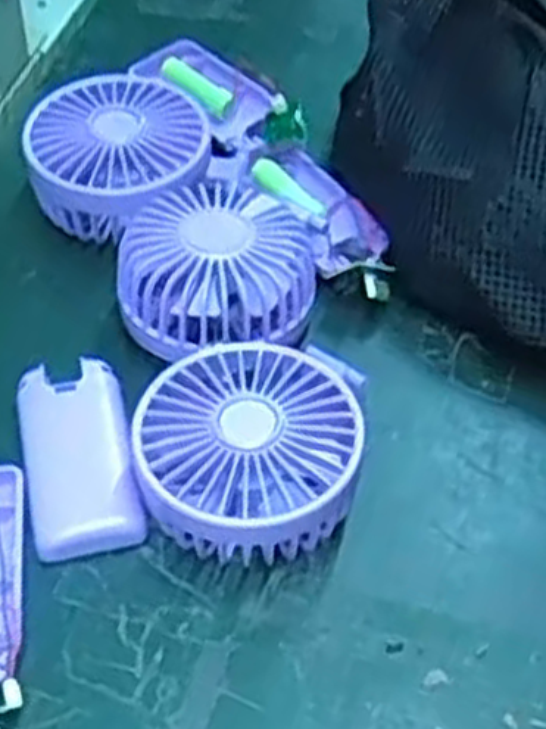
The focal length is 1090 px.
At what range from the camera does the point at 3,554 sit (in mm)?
409

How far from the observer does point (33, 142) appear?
0.53 metres

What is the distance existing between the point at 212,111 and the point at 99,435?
238 mm

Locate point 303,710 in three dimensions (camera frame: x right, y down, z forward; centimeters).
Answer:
(1.1, 12.4, 38.0)

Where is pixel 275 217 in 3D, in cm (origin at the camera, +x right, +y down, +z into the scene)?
(0.1, -6.5, 49.6)

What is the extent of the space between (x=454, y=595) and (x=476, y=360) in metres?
0.12

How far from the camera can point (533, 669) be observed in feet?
1.29

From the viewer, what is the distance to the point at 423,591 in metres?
0.41

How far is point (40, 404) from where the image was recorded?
1.489 feet

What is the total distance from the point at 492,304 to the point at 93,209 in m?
0.19

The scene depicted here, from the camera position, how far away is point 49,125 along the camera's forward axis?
53.5cm

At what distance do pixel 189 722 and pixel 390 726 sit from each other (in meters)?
0.07

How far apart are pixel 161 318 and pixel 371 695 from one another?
0.18 metres

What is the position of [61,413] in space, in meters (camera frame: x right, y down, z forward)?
(-0.087, 0.021, 0.449)

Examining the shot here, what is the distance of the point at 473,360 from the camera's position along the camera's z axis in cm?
49.4

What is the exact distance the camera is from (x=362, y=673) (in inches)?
15.37

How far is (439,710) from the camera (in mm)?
380

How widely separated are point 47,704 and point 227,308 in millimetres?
180
